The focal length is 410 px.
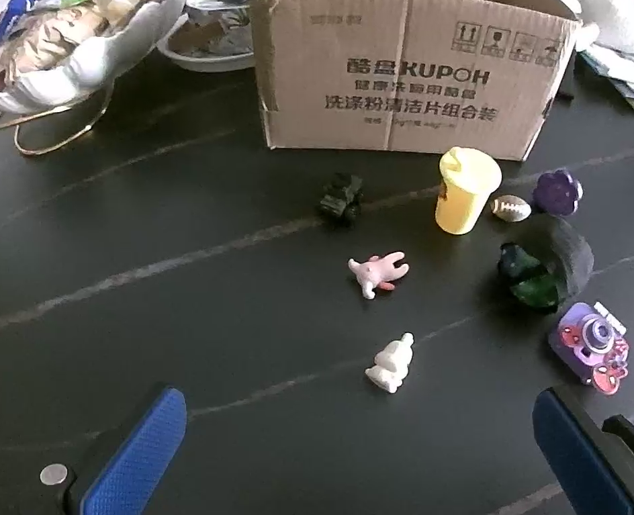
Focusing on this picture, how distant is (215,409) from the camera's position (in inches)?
8.70

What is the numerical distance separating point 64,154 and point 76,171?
0.122 feet

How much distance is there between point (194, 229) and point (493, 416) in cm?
23.4

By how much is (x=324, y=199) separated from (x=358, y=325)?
3.48 inches

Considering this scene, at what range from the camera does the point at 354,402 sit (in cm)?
22.4

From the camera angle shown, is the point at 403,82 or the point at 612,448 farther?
the point at 403,82

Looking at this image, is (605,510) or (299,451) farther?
(299,451)

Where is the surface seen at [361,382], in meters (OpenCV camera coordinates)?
(0.025, 0.072, 0.230)

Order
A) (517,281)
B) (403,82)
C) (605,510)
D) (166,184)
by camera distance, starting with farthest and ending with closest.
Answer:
(166,184), (403,82), (517,281), (605,510)

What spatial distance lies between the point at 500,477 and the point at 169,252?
257mm

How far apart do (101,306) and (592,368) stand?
31.8 cm

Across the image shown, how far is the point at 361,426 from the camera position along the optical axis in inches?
8.52

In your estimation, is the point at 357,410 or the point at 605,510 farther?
the point at 357,410

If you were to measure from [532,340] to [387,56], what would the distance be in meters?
0.212

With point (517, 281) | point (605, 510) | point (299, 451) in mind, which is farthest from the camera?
point (517, 281)

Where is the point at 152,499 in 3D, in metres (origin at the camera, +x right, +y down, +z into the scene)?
(-0.096, 0.133, 0.190)

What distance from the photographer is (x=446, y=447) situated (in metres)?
0.208

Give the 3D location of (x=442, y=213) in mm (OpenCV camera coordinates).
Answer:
(87, -31, 281)

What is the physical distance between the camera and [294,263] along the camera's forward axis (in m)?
0.274

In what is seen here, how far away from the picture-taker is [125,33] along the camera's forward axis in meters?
0.274

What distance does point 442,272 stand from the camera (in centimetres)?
27.1

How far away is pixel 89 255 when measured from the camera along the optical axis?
276 millimetres

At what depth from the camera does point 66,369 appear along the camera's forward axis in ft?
0.750
